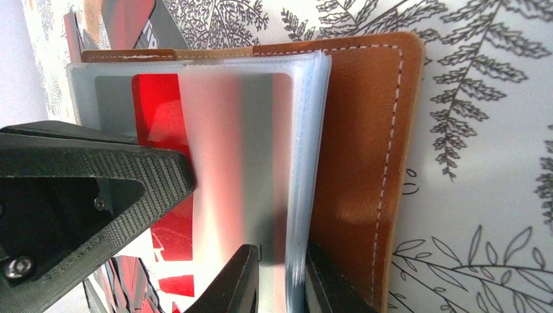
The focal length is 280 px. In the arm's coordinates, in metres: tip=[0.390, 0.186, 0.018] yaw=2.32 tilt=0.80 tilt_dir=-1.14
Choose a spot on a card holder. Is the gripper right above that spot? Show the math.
Card holder: at (377, 60)
Where the gripper would land: (283, 258)
Error right in the picture ≈ 0.027 m
Error up in the picture ≈ 0.063 m
Picture right, in the arm's axes = (cos(yaw), sin(yaw)) = (cos(2.32), sin(2.32)) = (-0.681, 0.732)
Picture up, in the arm's axes = (-sin(yaw), cos(yaw)) = (-0.732, -0.681)
Move = error right * picture right + error up * picture up = 0.027 * (-0.681, 0.732) + 0.063 * (-0.732, -0.681) = (-0.065, -0.023) m
Goal = tip + move = (0.390, 0.186) + (-0.065, -0.023) = (0.325, 0.163) m
Distance to move = sqrt((-0.065)^2 + (-0.023)^2) = 0.069 m
Lined up (within 0.02 m)? 0.069 >= 0.02, so no
